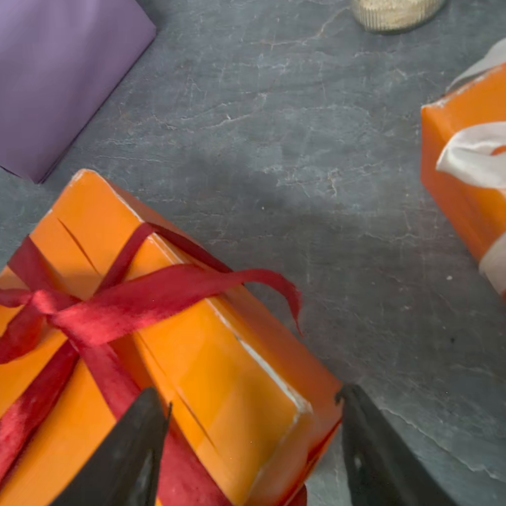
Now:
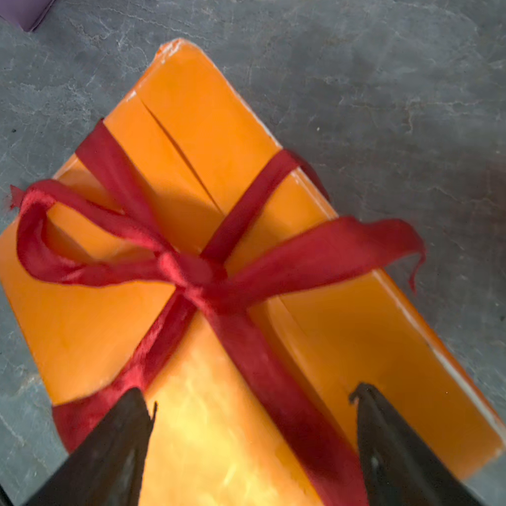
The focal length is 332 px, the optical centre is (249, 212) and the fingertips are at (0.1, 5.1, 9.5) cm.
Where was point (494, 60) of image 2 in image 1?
[386, 130]
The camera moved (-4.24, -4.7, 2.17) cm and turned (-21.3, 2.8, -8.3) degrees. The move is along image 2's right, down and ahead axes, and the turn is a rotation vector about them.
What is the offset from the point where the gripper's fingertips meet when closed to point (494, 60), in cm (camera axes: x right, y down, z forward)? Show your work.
Same point in image 1: (386, 130)
Lens distortion: small
With the camera's turn undone = (386, 130) rotated by (21.3, -2.8, 8.3) degrees = (410, 7)
Disparity in x = 410 − 494 = -84 px
Pixels from centre = 410 − 249 = 161 px
Depth = (focal length × move right − pixels from centre × move ahead) ÷ disparity = (332 × (-4.24) − 161 × 2.17) ÷ (-84) = (-1407.68 − 349.37) ÷ (-84) = -1757.05 ÷ (-84) = 20.9 cm
Right of the camera ≈ 15.4 cm
Down from the camera ≈ -9.0 cm
Offset = (right, down, depth) − fingertips = (15.4, -9.0, 20.9) − (0.1, 5.1, 9.5) = (15.3, -14.1, 11.4) cm
Between the fingers? no
